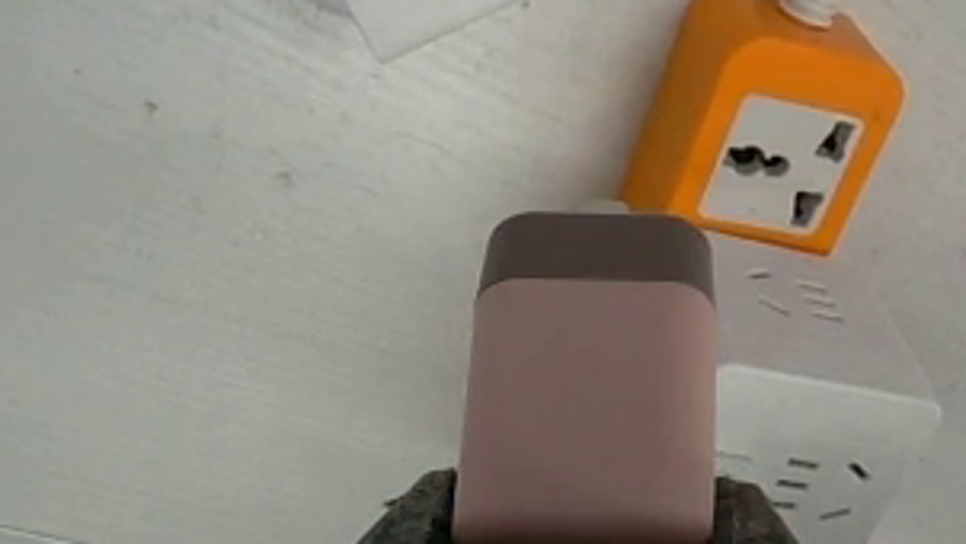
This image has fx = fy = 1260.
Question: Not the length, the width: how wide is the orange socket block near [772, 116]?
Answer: around 55 mm

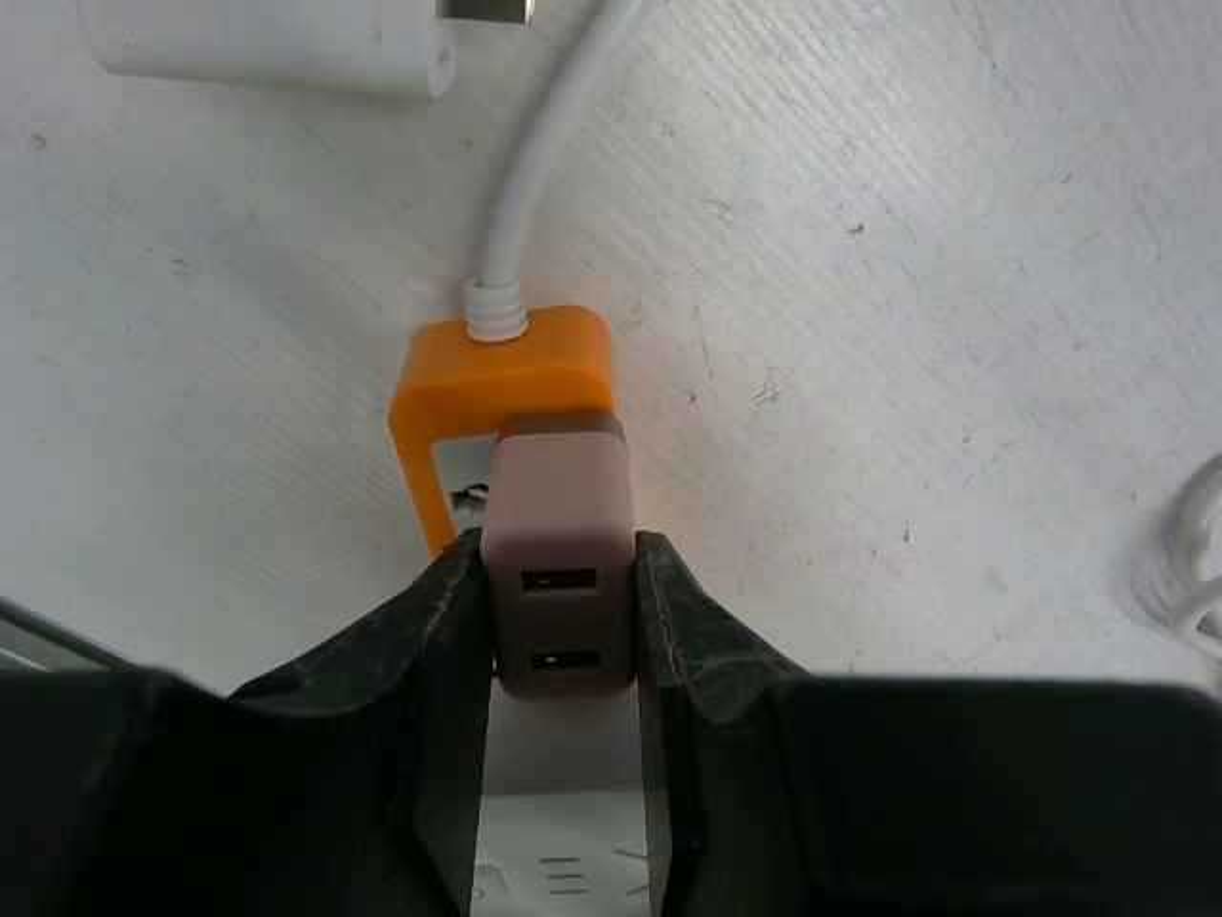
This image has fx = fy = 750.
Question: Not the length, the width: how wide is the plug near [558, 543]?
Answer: around 25 mm

